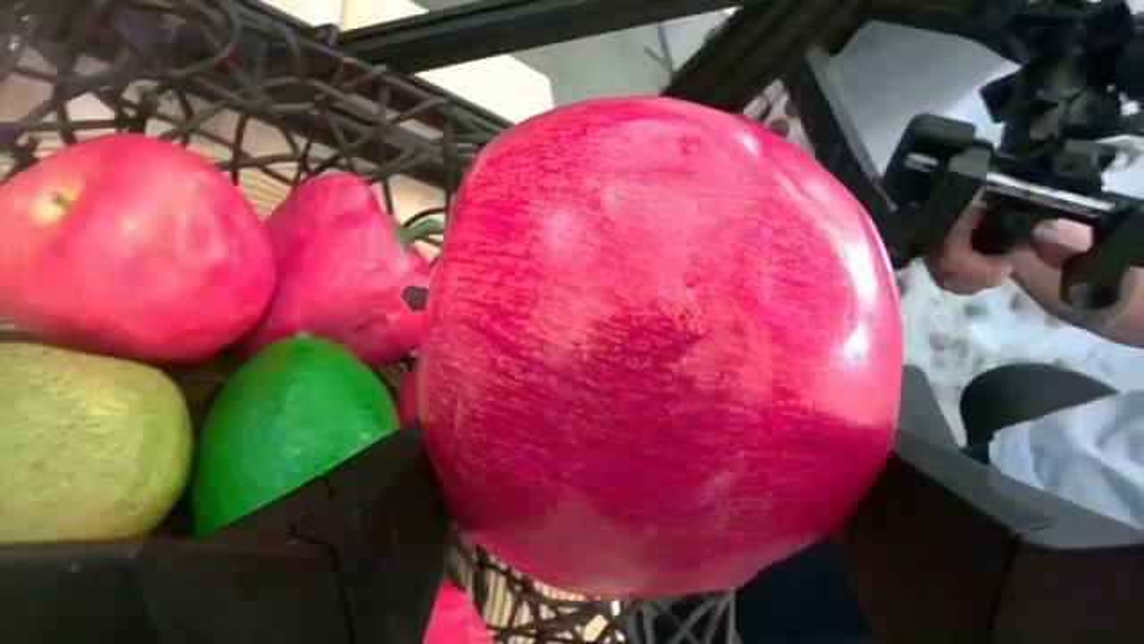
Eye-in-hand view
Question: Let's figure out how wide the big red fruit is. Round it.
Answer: About 7 centimetres, judging by the image.

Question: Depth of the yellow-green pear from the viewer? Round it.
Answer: It's 14 centimetres away.

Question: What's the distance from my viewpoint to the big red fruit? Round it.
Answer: 7 centimetres, roughly.

